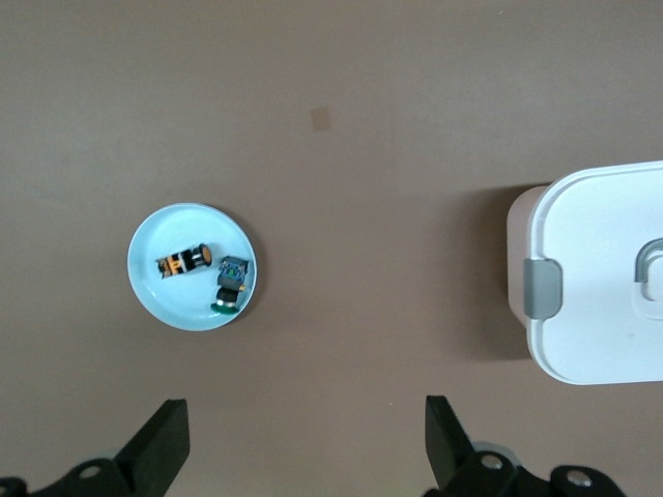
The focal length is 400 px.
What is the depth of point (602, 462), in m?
0.625
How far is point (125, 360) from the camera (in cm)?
61.9
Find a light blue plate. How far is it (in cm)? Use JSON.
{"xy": [178, 299], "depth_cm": 59.5}
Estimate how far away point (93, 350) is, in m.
0.617
